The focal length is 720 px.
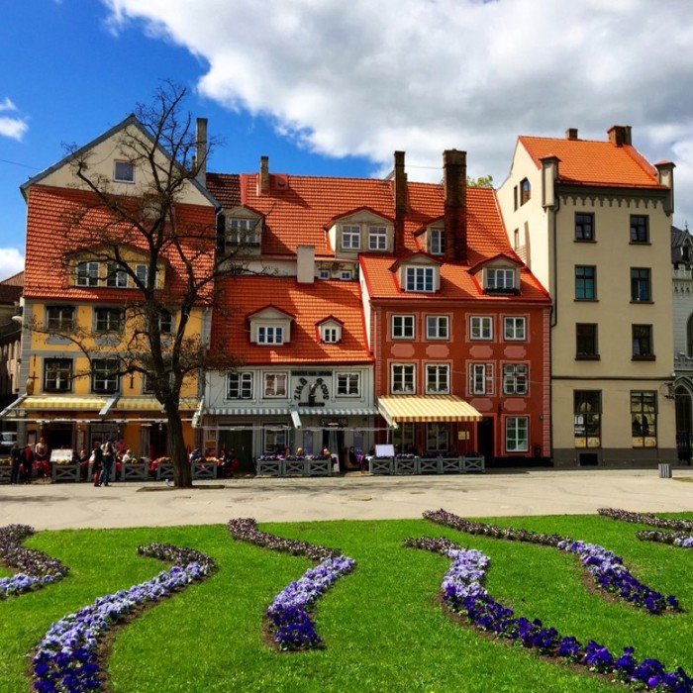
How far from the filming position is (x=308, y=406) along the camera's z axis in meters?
38.6

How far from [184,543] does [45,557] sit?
9.93 feet

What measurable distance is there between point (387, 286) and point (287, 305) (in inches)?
232

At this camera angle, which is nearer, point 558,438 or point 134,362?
point 134,362

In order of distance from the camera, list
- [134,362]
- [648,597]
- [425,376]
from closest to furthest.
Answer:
[648,597], [134,362], [425,376]

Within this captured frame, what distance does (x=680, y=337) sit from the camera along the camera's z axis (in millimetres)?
48219

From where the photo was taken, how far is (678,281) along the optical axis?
48.7 m

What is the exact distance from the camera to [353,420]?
128ft

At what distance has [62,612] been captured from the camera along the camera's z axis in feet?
35.9

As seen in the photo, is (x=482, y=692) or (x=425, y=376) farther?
(x=425, y=376)

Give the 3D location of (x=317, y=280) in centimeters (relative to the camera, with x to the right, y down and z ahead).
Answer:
(-179, -403, 4378)

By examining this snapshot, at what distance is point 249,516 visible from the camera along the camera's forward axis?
813 inches

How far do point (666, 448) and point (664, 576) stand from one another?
3113cm

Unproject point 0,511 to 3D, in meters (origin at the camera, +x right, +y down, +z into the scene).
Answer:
(-10.52, 5.01, 21.75)

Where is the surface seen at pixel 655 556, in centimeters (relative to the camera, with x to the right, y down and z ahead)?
(648, 441, 1498)

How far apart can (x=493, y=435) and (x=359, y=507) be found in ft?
63.4

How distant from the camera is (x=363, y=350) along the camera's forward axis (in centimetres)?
4009

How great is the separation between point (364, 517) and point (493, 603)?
9933 millimetres

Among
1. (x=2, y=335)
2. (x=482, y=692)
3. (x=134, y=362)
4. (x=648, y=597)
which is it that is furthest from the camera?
(x=2, y=335)

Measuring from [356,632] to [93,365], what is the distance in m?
30.2

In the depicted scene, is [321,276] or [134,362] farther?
[321,276]

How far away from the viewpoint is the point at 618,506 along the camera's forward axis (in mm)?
22375

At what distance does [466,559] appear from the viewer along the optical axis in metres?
14.2
